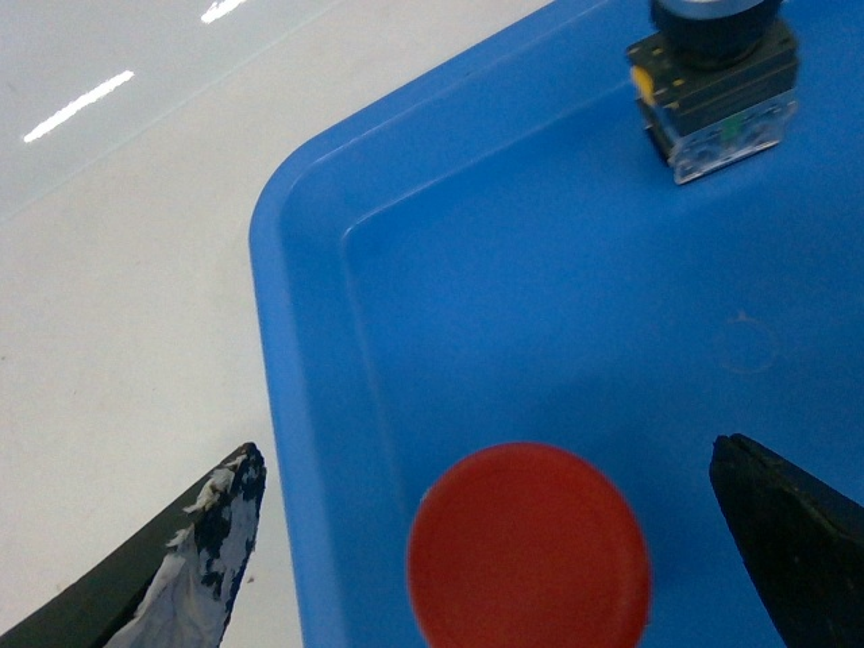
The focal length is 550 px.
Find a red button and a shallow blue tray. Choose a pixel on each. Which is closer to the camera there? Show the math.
Red button: at (531, 546), depth ≈ 7.9 cm
Shallow blue tray: at (276, 338), depth ≈ 17.1 cm
Compare the depths: 7.9 < 17.1
Closer: red button
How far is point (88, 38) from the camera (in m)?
0.300
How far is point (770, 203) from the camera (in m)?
0.160
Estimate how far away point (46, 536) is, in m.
0.219
